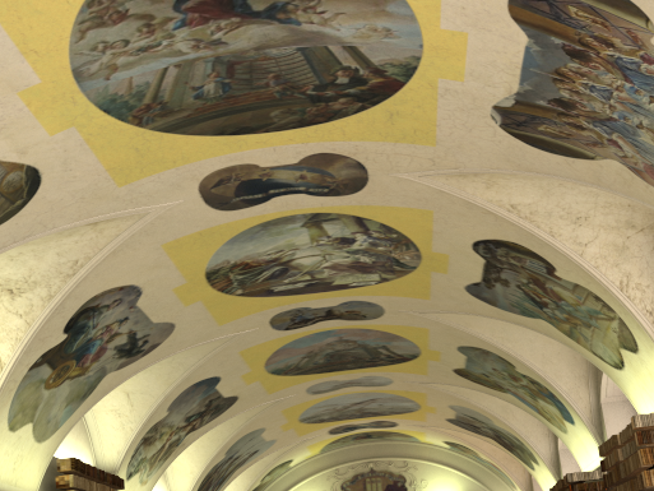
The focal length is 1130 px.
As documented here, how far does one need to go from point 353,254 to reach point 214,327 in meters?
4.04

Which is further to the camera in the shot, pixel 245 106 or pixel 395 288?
pixel 395 288

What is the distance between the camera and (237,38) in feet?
40.0

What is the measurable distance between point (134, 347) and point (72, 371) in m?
1.61

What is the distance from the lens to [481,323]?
23.7 meters

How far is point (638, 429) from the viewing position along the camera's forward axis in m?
16.8

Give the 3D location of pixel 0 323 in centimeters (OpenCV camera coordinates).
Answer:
(-498, 119, 1724)

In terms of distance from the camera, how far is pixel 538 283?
747 inches

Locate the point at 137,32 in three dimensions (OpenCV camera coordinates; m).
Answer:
(-1.96, -2.19, 11.71)

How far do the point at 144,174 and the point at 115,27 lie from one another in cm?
367

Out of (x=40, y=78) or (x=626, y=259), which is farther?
(x=626, y=259)

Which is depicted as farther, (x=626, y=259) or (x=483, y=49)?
(x=626, y=259)

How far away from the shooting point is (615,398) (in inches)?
964

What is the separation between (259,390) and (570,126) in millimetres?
17387

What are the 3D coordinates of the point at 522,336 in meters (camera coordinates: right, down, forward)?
(4.14, 1.93, 23.97)

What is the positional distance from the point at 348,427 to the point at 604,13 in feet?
96.2

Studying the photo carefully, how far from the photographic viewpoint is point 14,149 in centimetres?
1297

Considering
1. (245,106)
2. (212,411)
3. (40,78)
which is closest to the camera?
(40,78)

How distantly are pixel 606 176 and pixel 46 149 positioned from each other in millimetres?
6724

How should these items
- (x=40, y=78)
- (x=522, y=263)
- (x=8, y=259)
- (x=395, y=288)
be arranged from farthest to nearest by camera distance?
(x=395, y=288), (x=522, y=263), (x=8, y=259), (x=40, y=78)

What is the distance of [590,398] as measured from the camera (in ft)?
80.9

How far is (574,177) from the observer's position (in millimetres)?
14331

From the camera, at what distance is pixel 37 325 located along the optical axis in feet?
56.8
